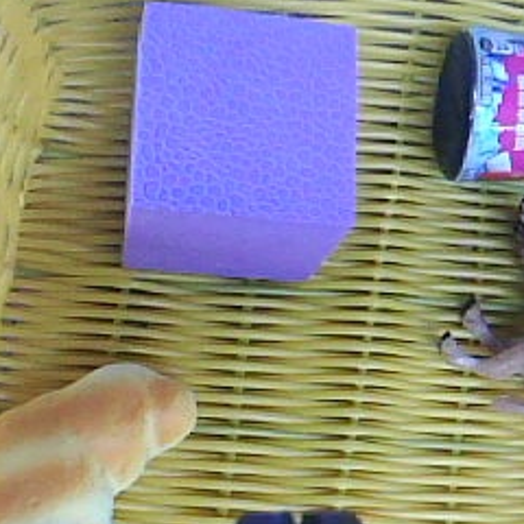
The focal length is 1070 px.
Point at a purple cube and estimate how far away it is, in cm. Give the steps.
Pixel: (243, 153)
Opposite edges: (236, 275), (255, 13)
Size in the image = sqrt((255 - 236)^2 + (275 - 13)^2) = 263 px
Physical size ≈ 7.6 cm
Distance = focal length * physical size / size in the image = 1070 * 7.6 / 263 = 30.9 cm
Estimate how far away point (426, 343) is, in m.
0.34
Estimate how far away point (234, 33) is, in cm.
29.6
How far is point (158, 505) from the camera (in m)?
0.31
